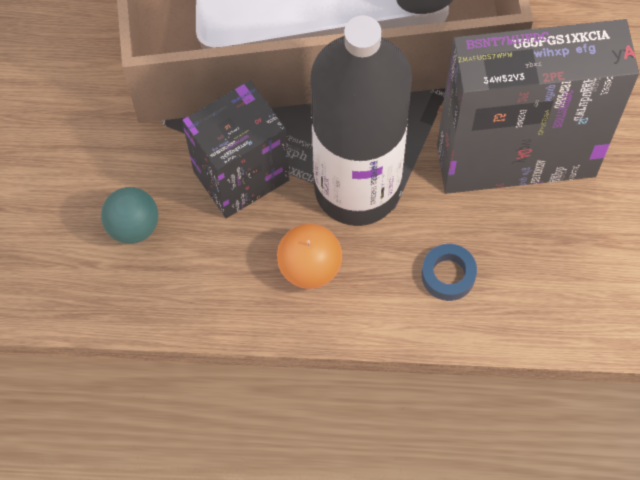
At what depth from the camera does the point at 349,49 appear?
1.16 m

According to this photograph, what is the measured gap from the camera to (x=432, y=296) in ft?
4.58

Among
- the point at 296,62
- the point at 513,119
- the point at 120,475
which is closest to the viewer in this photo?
the point at 513,119

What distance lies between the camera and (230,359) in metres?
1.38

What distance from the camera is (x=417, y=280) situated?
4.601 feet

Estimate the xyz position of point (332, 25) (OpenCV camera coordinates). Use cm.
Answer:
(1.3, -22.0, 145.0)

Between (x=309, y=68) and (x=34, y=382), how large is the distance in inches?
31.94

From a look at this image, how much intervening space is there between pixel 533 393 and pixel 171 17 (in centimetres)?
80.7

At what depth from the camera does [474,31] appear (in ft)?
4.52

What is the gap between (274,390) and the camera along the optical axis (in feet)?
6.56

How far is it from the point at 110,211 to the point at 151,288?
0.09m

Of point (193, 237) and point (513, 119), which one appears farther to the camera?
point (193, 237)

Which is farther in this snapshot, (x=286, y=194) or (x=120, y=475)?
(x=120, y=475)

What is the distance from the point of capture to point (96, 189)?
144.2 cm

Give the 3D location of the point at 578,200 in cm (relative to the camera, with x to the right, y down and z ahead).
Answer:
(26.2, -4.0, 143.2)

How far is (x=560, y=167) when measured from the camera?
55.39 inches

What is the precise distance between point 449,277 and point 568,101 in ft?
0.75

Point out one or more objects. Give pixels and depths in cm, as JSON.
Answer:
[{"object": "box", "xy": [533, 104], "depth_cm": 126.8}]
